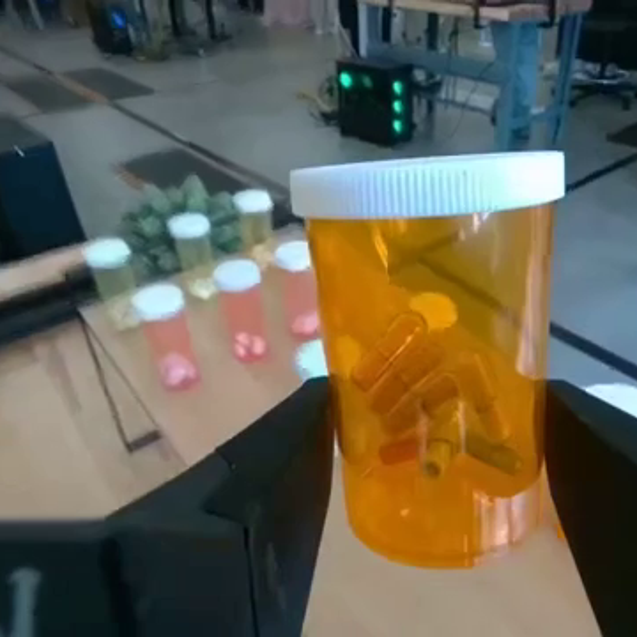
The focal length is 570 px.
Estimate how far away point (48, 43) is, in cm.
536.8
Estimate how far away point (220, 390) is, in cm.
34.4
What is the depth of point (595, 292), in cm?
225.9
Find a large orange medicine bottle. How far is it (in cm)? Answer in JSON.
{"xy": [437, 370], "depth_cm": 9.0}
